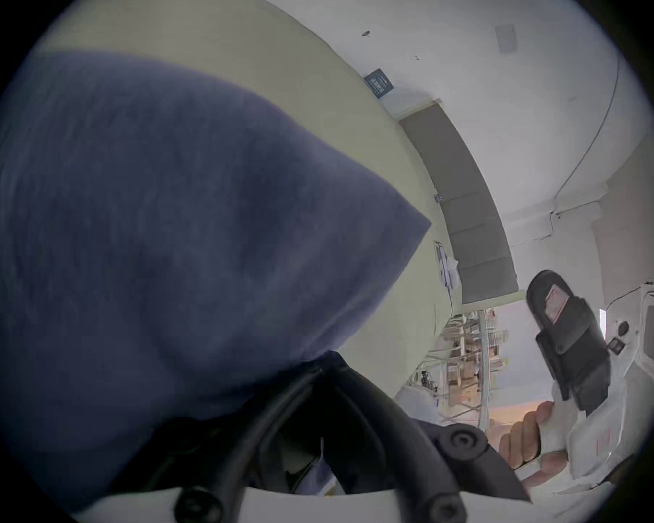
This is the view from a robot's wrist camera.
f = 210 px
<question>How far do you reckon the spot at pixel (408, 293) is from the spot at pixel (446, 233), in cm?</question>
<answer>I get 62.9cm.</answer>
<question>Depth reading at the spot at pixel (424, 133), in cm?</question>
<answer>Its depth is about 91.8cm.</answer>
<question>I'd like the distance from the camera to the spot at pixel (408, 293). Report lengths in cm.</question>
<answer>It's about 33.2cm away.</answer>
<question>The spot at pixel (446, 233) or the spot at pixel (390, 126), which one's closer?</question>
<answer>The closer one is the spot at pixel (390, 126).</answer>
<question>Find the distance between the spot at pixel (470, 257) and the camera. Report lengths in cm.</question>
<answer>76.8cm from the camera.</answer>
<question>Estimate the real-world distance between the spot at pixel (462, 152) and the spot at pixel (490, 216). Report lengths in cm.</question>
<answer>36.1cm</answer>
